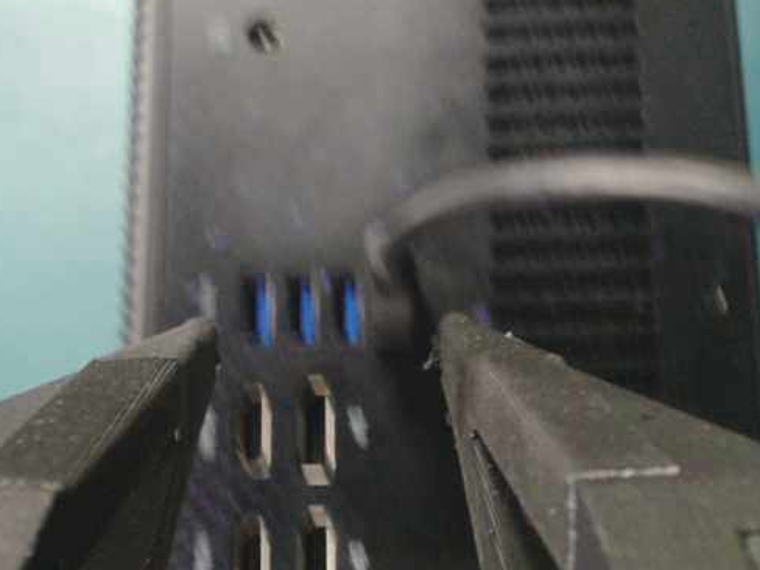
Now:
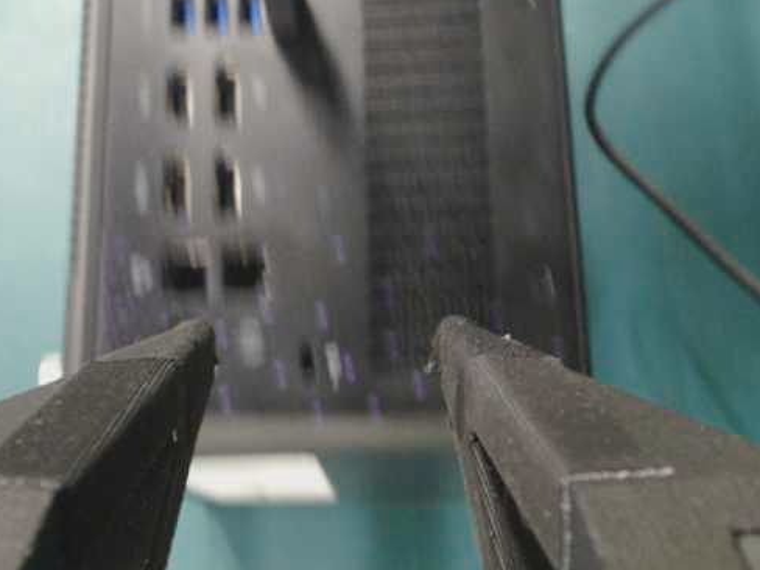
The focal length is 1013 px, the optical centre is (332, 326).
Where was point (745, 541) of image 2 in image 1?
on the gripper
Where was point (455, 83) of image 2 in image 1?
hidden
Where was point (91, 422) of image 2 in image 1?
on the gripper
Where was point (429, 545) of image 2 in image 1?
out of view
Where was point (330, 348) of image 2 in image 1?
out of view
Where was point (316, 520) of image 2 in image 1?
out of view
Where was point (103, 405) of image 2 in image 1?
on the gripper
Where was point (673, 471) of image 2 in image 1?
on the gripper
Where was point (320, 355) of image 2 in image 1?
out of view
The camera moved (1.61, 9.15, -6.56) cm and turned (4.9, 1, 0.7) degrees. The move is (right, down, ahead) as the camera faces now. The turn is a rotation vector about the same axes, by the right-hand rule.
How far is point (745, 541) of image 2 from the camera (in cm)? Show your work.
In image 1: it moves with the camera, so can't triangulate
Depth by eye ≈ 7.7 cm
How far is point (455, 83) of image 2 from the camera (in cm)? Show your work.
In image 1: hidden, so can't triangulate
Depth by eye ≈ 24.8 cm
